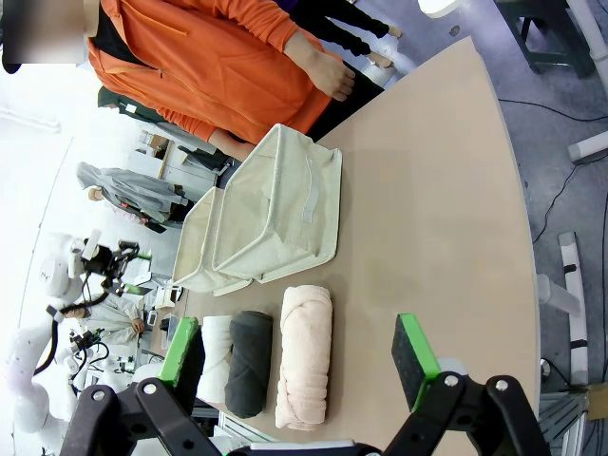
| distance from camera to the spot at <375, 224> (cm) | 50.0 |
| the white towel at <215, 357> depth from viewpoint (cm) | 75.7 |
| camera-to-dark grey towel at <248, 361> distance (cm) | 61.3 |
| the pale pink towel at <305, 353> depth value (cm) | 46.9 |
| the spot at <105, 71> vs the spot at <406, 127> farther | spot at <105, 71> |
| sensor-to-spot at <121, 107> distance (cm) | 231.2 |
